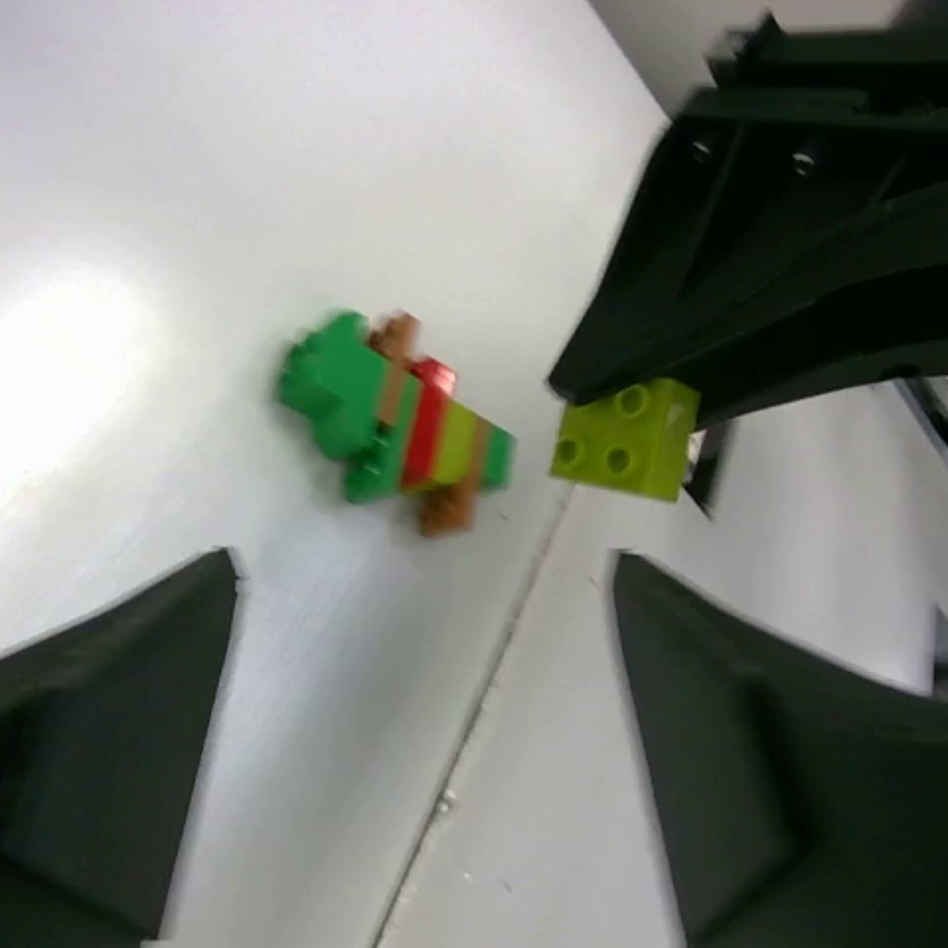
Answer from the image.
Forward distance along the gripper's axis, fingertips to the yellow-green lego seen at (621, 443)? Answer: 2.1 inches
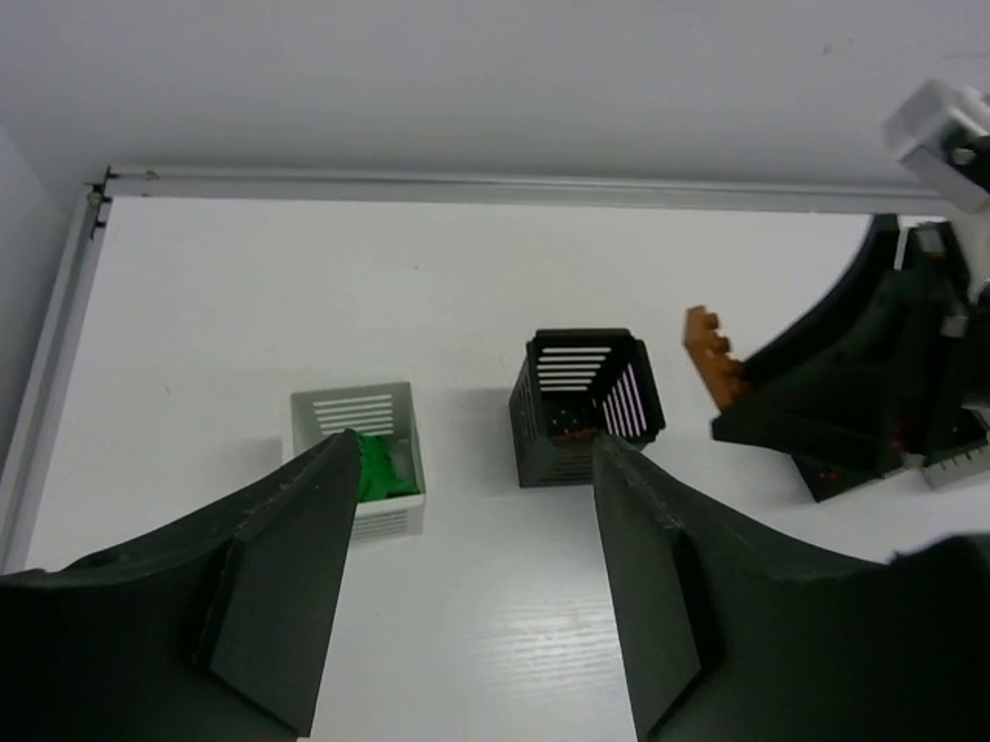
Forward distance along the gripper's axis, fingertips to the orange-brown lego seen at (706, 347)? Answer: 4.8 inches
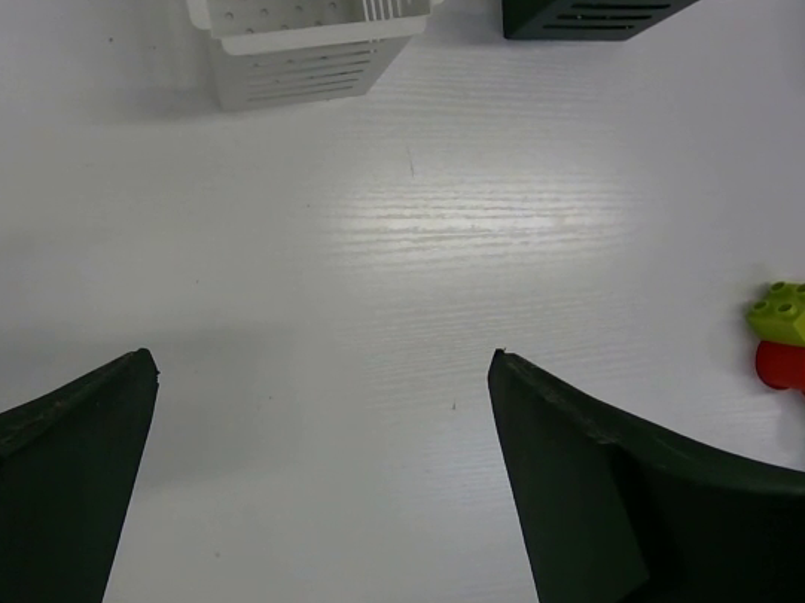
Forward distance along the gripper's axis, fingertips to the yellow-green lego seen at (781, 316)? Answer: 4.6 inches
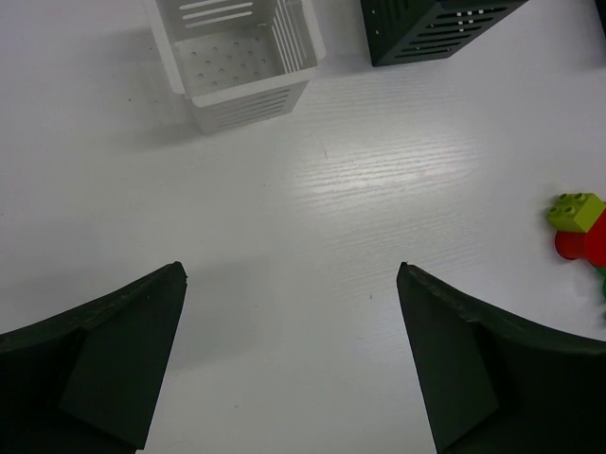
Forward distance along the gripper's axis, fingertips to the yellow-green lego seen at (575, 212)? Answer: 5.5 inches
